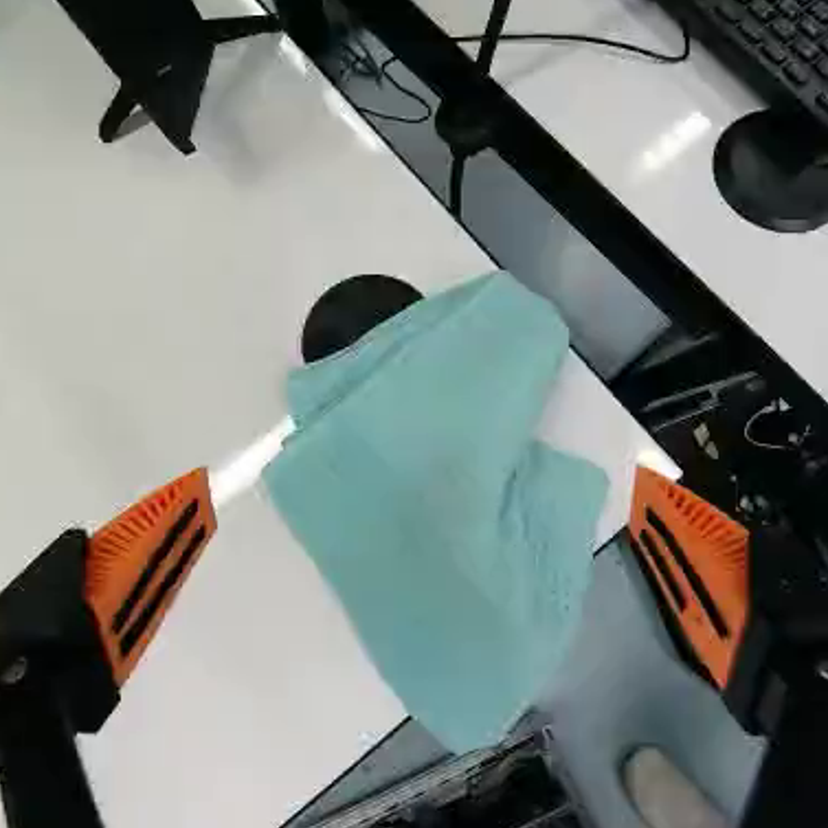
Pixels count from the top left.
Is the light green-blue towel seen at 449,477 less than 10 inches in width?
a) Yes
b) No
-> a)
Looking at the picture, is the light green-blue towel seen at 449,477 down or up from the black disc? Just say which.
a) up
b) down
-> b)
